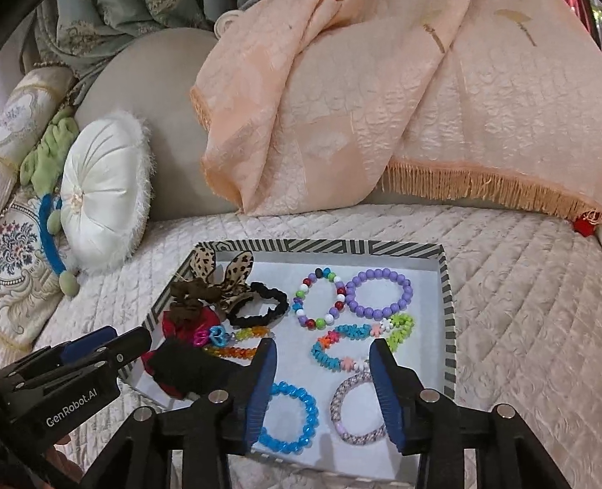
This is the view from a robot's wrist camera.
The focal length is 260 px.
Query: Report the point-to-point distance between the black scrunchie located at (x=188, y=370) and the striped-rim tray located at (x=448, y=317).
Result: Approx. 23.6 centimetres
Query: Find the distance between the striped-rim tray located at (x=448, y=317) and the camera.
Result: Approx. 19.2 centimetres
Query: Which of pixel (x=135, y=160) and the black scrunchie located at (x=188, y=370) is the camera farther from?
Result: Pixel (x=135, y=160)
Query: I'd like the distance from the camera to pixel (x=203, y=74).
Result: Approx. 39.4 centimetres
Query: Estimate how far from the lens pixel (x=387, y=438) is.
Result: Approx. 15.1 centimetres
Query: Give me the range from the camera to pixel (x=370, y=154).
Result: Approx. 33.2 centimetres
